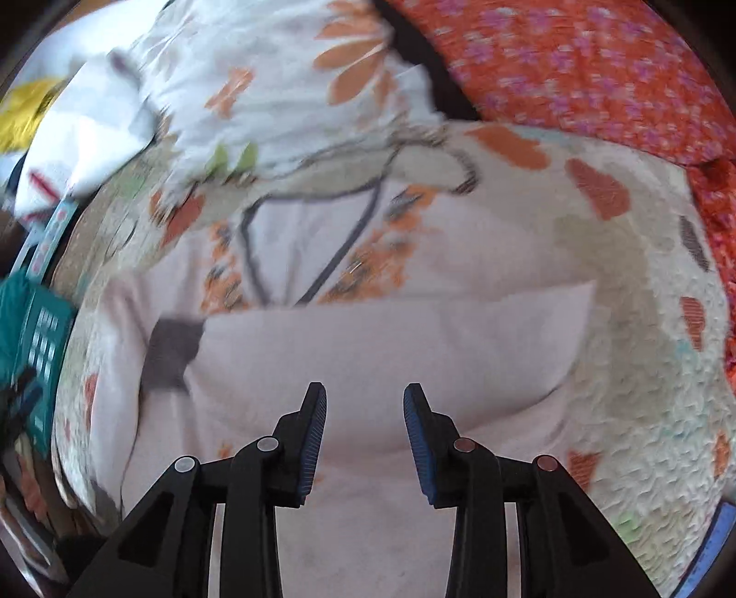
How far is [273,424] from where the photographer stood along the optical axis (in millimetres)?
184

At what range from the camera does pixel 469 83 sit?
0.856ft

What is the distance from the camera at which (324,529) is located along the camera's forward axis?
0.482 feet

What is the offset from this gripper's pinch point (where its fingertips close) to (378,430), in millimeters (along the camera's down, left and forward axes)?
(35, -8, 37)

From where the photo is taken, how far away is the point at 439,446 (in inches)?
3.06

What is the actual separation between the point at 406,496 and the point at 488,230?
0.657 feet

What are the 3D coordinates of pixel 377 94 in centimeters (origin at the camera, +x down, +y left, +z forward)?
(-24.1, -1.6, 23.8)

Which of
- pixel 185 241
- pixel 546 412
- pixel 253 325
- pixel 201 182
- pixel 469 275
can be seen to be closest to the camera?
pixel 546 412

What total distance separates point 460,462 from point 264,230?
0.267 m

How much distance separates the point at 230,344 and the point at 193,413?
3.01 inches

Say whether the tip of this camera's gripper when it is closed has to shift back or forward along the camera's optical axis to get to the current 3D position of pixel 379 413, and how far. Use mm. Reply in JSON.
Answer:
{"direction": "forward", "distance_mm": 41}

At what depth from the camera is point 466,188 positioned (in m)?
0.222

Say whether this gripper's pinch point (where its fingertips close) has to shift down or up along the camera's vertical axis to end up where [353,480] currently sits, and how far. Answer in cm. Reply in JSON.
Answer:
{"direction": "down", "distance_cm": 6.7}

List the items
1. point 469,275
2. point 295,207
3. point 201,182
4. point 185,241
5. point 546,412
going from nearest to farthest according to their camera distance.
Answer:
point 546,412 < point 469,275 < point 295,207 < point 185,241 < point 201,182

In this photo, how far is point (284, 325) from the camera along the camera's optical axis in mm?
213

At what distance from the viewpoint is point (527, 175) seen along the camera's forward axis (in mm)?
212

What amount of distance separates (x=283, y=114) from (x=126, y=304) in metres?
0.318

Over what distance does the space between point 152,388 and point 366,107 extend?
0.384 m

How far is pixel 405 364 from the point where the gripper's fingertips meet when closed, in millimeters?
55

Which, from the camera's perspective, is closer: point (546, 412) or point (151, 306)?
point (546, 412)

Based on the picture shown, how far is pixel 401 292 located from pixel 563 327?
121 millimetres

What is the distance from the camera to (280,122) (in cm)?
25.9

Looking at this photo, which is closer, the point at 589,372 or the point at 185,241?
the point at 589,372

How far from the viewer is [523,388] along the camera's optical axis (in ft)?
0.508

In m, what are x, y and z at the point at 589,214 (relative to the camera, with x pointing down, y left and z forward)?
(-0.094, -0.206, 0.185)

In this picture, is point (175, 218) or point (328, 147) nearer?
point (328, 147)

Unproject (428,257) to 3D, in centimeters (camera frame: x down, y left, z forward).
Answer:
(-4.3, -4.7, 19.9)
